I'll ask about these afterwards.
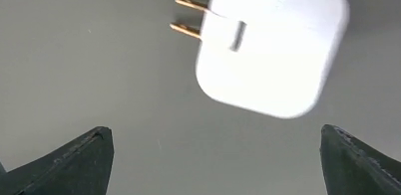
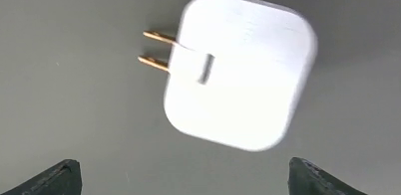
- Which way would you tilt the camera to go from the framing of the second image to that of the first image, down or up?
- Down.
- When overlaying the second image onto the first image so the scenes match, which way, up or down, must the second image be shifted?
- Up.
